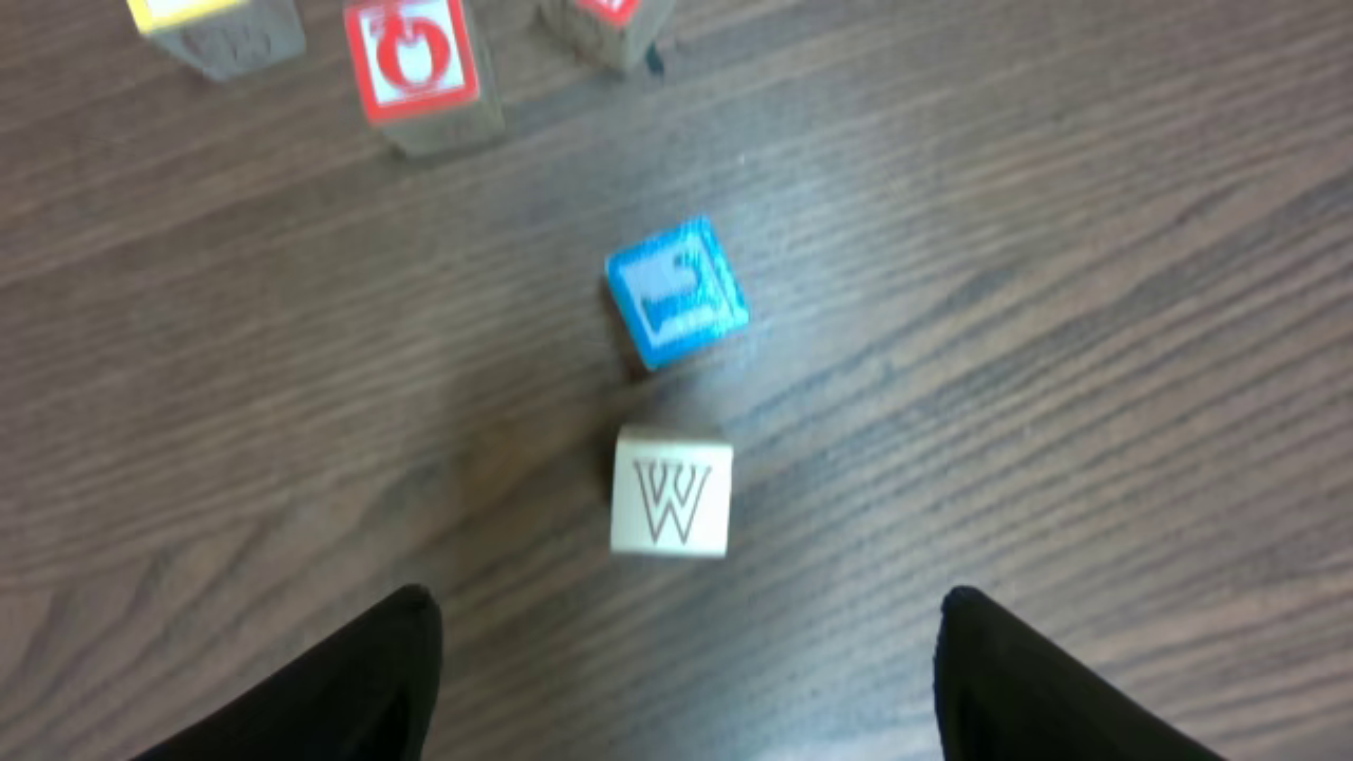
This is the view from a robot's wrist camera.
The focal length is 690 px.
Prompt: If the pale block located at (x=227, y=34) slid steadily rightward across the picture while the blue-printed cube located at (x=673, y=284) stayed put, would their side-to-side gap shrink at first?
(1) yes
(2) no
Response: (1)

Prompt: Which sideways nudge to the pale block located at (x=227, y=34) is the risky one with the blue-printed cube located at (x=673, y=284) nearby, left or right from the camera's view?
(1) left
(2) right
Response: (2)

Prompt: If the photo is revealed on screen with an upward wipe, which of the blue-printed cube located at (x=673, y=284) or the pale block located at (x=227, y=34) shows up first?
(1) the pale block
(2) the blue-printed cube
Response: (2)

